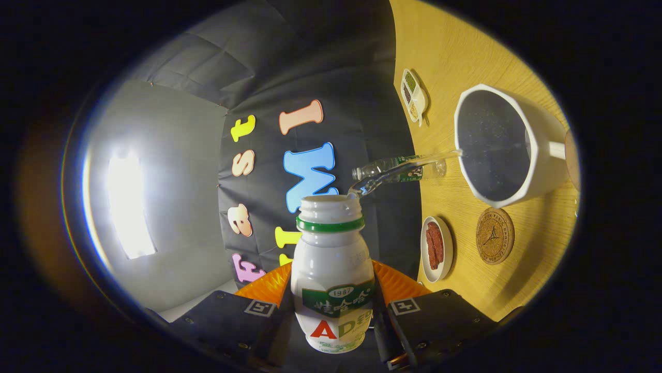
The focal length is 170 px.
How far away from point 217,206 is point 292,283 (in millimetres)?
1405

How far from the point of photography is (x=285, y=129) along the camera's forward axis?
33.91 inches

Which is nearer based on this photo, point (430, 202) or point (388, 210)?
point (430, 202)

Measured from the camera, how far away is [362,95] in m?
0.719

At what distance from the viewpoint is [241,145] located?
978 mm

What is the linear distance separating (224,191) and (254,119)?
610mm

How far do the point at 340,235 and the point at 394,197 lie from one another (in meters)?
0.608

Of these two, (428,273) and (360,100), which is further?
(360,100)

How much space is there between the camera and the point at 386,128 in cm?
68.5

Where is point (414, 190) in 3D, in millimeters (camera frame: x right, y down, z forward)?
(312, -10, 628)

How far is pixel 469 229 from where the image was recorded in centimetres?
21.0

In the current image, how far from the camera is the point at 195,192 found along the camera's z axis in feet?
3.124

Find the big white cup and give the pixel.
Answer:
(503, 145)

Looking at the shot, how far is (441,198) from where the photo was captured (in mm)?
332

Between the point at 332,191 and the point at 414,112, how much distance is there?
0.508m

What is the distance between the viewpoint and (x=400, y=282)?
93 millimetres

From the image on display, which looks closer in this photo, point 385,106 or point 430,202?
point 430,202

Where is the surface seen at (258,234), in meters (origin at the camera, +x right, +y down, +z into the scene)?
(-0.459, 0.280, 0.904)

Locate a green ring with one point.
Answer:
(331, 226)
